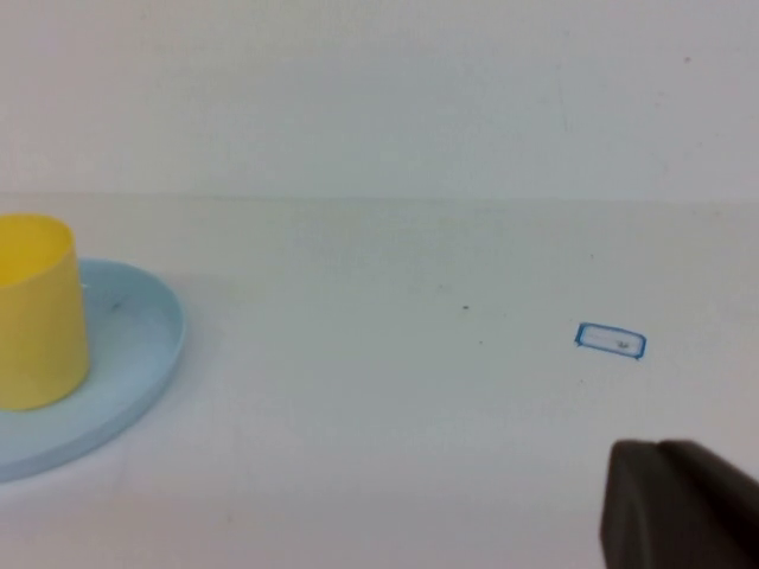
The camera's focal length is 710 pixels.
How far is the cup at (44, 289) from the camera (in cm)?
37.7
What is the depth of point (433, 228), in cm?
53.7
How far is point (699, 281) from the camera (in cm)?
47.5
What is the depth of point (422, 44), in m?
0.522
